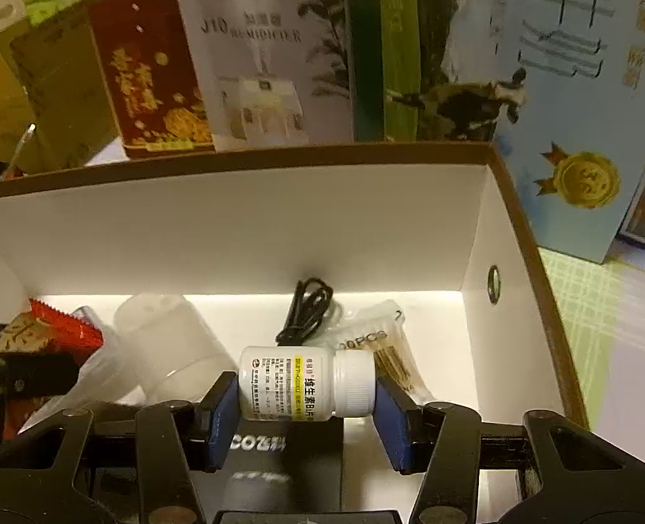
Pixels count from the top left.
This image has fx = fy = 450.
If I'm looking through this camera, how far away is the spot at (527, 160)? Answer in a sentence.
The camera is separated from the spot at (527, 160) by 0.274 meters.
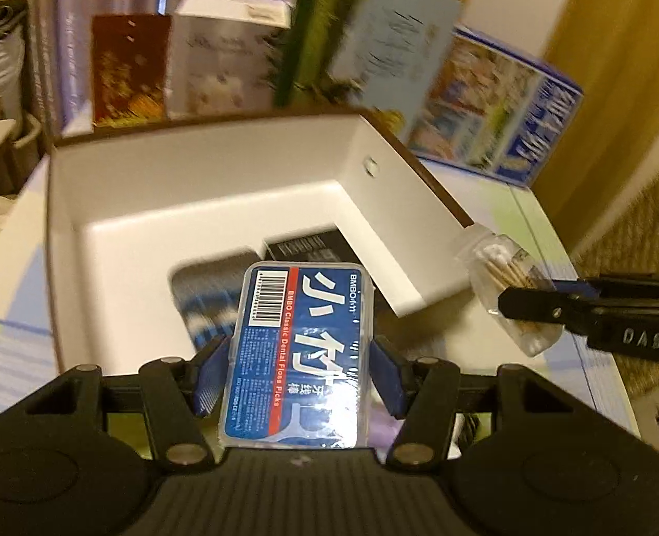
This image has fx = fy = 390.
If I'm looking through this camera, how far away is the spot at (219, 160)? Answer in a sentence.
The camera is separated from the spot at (219, 160) by 0.377 meters.
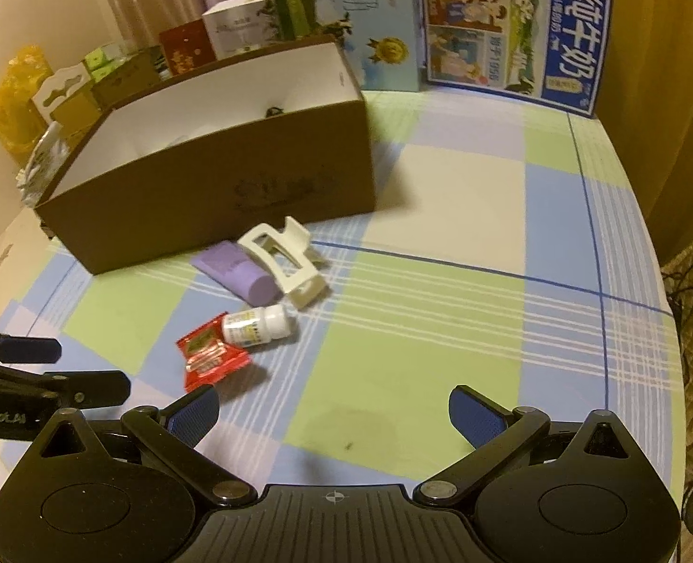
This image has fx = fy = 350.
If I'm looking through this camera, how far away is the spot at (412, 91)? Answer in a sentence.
The camera is separated from the spot at (412, 91) by 0.487 meters.
